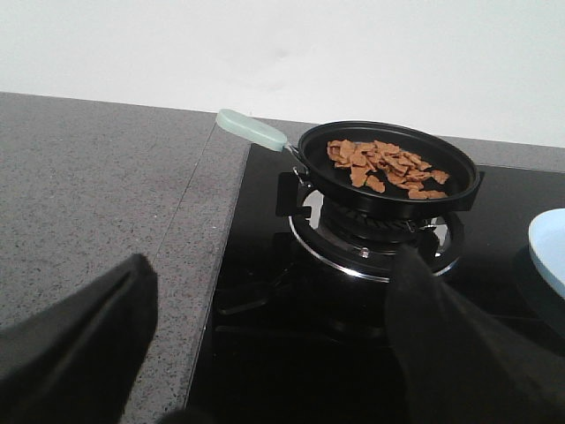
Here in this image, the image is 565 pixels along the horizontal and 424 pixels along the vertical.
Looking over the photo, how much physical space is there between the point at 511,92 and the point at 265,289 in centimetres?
51.2

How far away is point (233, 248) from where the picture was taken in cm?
41.0

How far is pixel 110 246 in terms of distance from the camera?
40.2 cm

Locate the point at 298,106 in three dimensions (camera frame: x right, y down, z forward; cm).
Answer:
(2.5, -13.5, 67.9)

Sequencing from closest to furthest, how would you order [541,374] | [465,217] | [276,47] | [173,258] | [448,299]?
1. [541,374]
2. [448,299]
3. [173,258]
4. [465,217]
5. [276,47]

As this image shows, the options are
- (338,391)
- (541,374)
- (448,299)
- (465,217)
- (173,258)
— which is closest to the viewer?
(541,374)

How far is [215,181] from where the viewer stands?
51.5 centimetres

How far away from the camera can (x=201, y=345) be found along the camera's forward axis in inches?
12.44

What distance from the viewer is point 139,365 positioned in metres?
0.099

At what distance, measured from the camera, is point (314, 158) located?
1.397 ft

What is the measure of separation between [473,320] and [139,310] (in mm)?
70

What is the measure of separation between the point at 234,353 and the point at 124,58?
50.0cm

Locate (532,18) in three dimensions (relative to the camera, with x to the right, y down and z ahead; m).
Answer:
(0.340, -0.236, 0.595)

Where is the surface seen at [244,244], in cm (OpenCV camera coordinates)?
(-3.8, 5.0, 41.8)

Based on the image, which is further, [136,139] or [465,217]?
[136,139]

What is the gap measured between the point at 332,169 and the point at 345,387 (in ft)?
0.655

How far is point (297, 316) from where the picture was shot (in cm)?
34.6

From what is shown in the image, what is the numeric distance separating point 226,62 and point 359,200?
0.383m

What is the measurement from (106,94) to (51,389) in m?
0.680

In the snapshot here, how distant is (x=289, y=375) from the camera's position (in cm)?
30.1

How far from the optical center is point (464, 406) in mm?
80

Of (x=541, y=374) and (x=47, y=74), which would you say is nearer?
(x=541, y=374)
